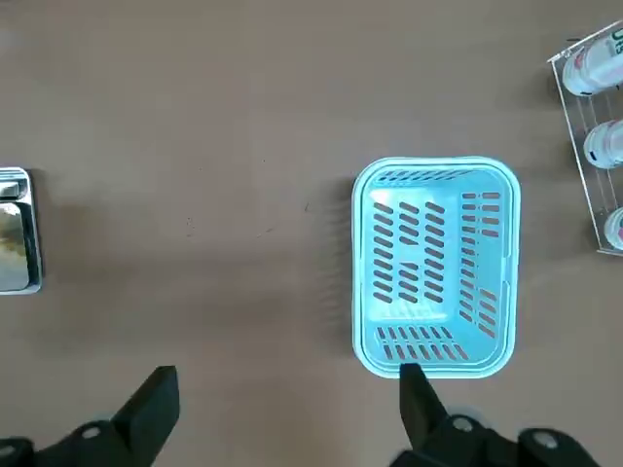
Depth to the basket @ 434,264, please. Answer in centimetres. Round it. Number only. 61
Please tell me whether point 455,53 or point 491,224 is farther from the camera. point 455,53
So how far away from us is point 557,219 in this picture, in centimetres? Round it. Number only. 60
Camera distance of point 276,417, in centimetres? Round it. Number only. 64
Camera-to-point 214,350 range, in centimetres? Round it. Number only. 63
If I drew a straight line from the basket @ 434,264 to point 121,116, how long would it be, in centimetres? Round it. Number only. 56
Measure how far point 491,224 and point 535,242 are from each other. Answer in centimetres. Round it. Number only. 17
